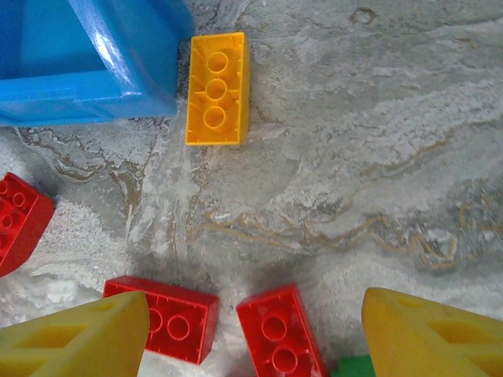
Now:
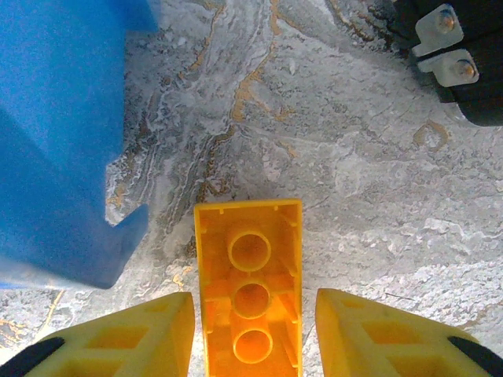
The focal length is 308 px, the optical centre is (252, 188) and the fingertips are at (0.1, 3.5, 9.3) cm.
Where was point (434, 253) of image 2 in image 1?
[387, 91]
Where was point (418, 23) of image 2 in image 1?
out of view
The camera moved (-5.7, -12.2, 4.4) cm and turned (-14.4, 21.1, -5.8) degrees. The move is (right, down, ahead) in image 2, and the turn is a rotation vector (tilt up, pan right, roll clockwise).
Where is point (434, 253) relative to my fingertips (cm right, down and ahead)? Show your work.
Match in image 1: (387, 91)
Lens distortion: small
With the camera's turn undone = (387, 91) rotated by (14.4, -21.1, 5.8) degrees = (286, 20)
Disparity in y = 20 - 253 = -233 px
Pixels from centre = 20 - 188 = -168 px
Depth = (focal length × move down - pixels from centre × move ahead) / disparity = (308 × (-12.2) - (-168) × 4.4) / (-233) = (-3757.6 - (-739.2)) / (-233) = -3018.4 / (-233) = 13.0 cm
Right of the camera = (x - centre x) × depth / focal length = (434 - 252) × 13.0 / 308 = 7.7 cm
Down from the camera = (y - centre y) × depth / focal length = (253 - 188) × 13.0 / 308 = 2.7 cm
From the fingertips = (right, down, depth) - fingertips = (7.7, 2.7, 13.0) - (0.1, 3.5, 9.3) = (7.6, -0.8, 3.7) cm
Would the fingertips close on that exact spot? no
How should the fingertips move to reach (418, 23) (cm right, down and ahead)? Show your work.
Match in image 1: out of view, so can't triangulate
Estimated depth ≈ 8.9 cm
Right of the camera = (x - centre x) × depth / focal length = (418 - 252) × 8.9 / 308 = 4.8 cm
Down from the camera = (y - centre y) × depth / focal length = (23 - 188) × 8.9 / 308 = -4.8 cm
From the fingertips = (right, down, depth) - fingertips = (4.8, -4.8, 8.9) - (0.1, 3.5, 9.3) = (4.7, -8.3, -0.4) cm
Would the fingertips close on that exact spot? no
